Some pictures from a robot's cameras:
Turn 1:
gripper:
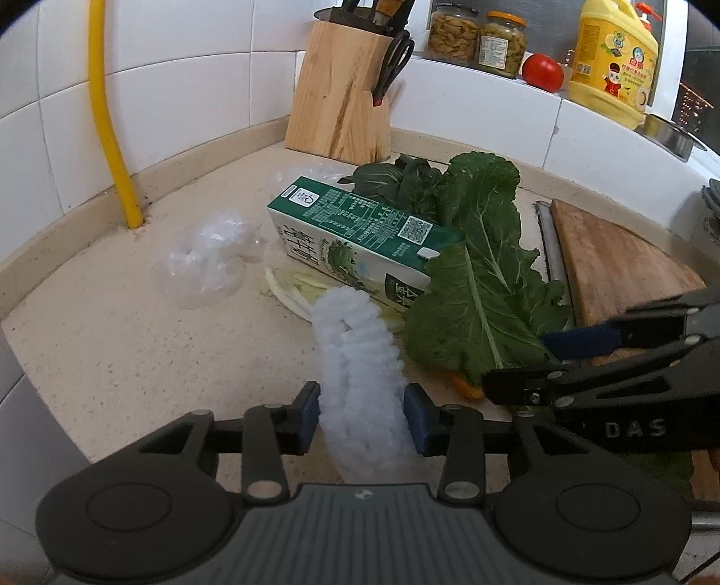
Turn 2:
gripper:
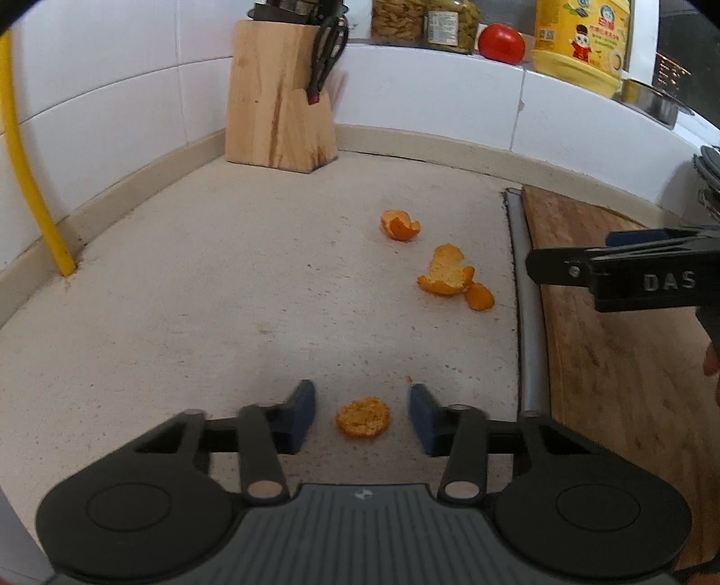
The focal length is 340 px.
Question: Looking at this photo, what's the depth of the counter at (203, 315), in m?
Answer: about 0.210 m

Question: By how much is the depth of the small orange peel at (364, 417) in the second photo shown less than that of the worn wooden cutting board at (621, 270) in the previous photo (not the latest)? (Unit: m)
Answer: 0.119 m

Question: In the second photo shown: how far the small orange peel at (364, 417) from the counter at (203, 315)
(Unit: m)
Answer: about 0.130 m

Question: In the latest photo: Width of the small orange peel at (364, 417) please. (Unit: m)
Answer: about 0.027 m

